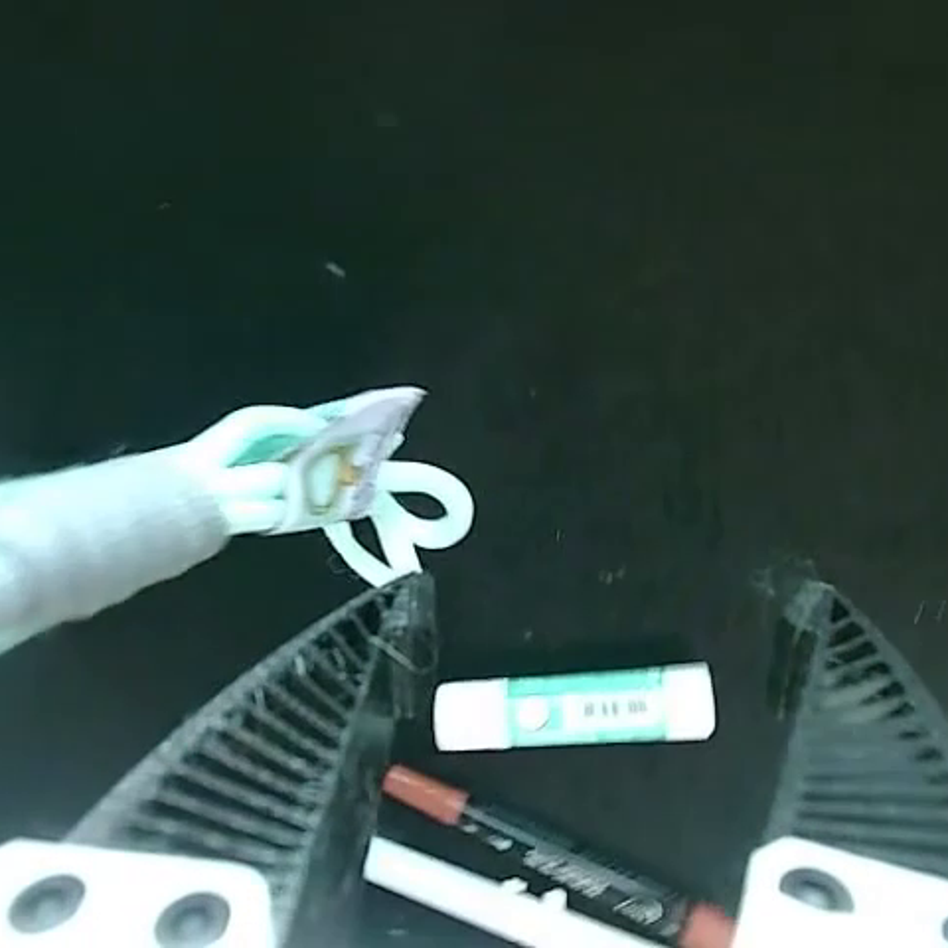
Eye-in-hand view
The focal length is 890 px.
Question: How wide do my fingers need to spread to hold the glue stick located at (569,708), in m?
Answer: Roughly 0.02 metres.

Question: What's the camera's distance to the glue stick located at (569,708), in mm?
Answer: Roughly 272 millimetres.

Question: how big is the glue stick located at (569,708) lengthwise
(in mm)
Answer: Roughly 86 millimetres.

